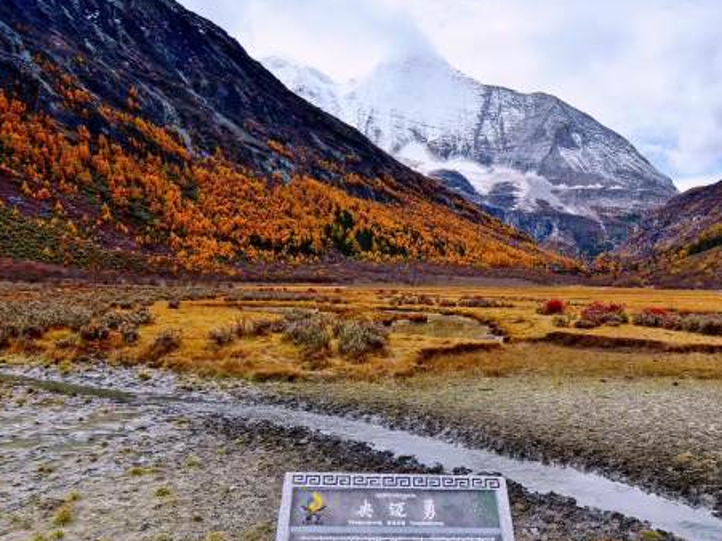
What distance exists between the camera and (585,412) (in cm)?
2667

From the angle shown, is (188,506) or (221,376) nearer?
(188,506)

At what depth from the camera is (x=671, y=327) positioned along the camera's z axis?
53914 mm

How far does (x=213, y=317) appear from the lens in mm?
59173

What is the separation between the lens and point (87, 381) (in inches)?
1387

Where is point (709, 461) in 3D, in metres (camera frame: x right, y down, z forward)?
(11.34, 6.23, 20.28)

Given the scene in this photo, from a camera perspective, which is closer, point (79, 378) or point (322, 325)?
point (79, 378)

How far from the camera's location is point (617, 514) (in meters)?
16.5

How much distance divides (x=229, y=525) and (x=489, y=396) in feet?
57.4

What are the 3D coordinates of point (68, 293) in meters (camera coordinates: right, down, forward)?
(-35.84, 2.90, 79.16)

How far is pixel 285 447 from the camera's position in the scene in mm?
22537

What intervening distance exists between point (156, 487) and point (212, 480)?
1.57 meters

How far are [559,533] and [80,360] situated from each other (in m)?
33.5

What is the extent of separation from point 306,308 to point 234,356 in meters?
33.5

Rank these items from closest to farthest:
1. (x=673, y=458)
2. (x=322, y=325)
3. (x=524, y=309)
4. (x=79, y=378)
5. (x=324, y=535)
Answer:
1. (x=324, y=535)
2. (x=673, y=458)
3. (x=79, y=378)
4. (x=322, y=325)
5. (x=524, y=309)

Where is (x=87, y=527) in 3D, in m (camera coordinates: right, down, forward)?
(-6.48, 6.10, 15.26)

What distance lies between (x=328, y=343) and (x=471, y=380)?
11821 mm

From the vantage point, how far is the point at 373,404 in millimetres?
29360

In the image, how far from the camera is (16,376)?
118 ft

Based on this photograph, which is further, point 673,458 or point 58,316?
point 58,316

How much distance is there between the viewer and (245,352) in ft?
135

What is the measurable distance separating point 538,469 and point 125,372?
1034 inches

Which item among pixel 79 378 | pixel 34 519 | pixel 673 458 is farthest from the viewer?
pixel 79 378
